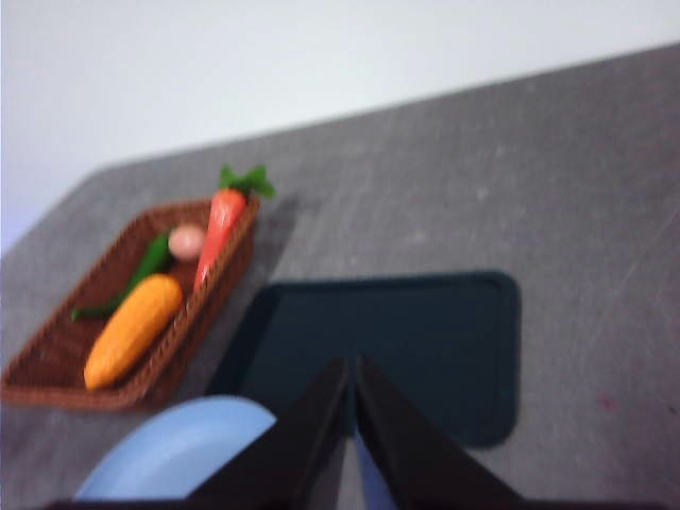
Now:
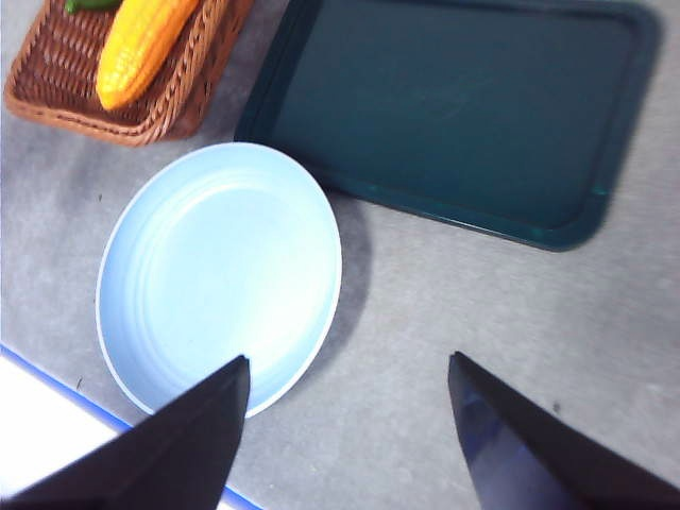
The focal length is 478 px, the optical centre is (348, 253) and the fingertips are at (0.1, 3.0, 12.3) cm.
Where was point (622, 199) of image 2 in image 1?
[525, 398]
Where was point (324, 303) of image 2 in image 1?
out of view
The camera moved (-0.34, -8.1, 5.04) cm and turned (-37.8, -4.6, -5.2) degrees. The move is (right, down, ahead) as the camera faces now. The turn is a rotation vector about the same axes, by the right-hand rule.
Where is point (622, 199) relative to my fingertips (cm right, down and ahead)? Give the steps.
In image 1: (525, 398)
Lens distortion: small
With the camera's turn undone = (525, 398) rotated by (37.8, 4.6, 5.2) degrees = (574, 89)
Parallax in y = 89 - 199 = -110 px
Pixels from centre = 89 - 253 = -164 px
Depth = (focal length * move down - pixels from centre * move ahead) / parallax = (478 * (-8.1) - (-164) * 5.04) / (-110) = (-3871.8 - (-826.56)) / (-110) = -3045.24 / (-110) = 27.7 cm
Right of the camera = (x - centre x) * depth / focal length = (622 - 348) * 27.7 / 478 = 15.9 cm
Down from the camera = (y - centre y) * depth / focal length = (199 - 253) * 27.7 / 478 = -3.1 cm
From the fingertips = (right, down, depth) - fingertips = (15.9, -3.1, 27.7) - (0.1, 3.0, 12.3) = (15.8, -6.1, 15.4) cm
Between the fingers? no
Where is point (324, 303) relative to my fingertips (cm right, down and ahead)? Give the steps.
In image 1: out of view, so can't triangulate
Depth ≈ 31.5 cm
Right of the camera = (x - centre x) * depth / focal length = (324 - 348) * 31.5 / 478 = -1.6 cm
Down from the camera = (y - centre y) * depth / focal length = (303 - 253) * 31.5 / 478 = 3.3 cm
From the fingertips = (right, down, depth) - fingertips = (-1.6, 3.3, 31.5) - (0.1, 3.0, 12.3) = (-1.7, 0.3, 19.2) cm
Between the fingers? no
